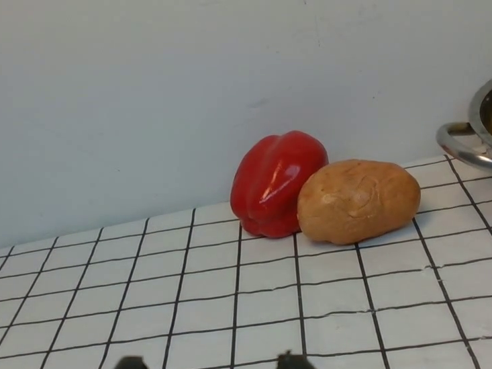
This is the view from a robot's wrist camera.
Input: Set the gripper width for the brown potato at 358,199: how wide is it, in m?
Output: 0.061
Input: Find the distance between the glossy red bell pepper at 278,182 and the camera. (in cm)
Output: 48.1
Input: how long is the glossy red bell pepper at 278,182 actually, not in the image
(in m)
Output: 0.092
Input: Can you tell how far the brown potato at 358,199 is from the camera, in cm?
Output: 44.2
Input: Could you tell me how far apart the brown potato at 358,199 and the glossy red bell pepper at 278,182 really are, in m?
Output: 0.068
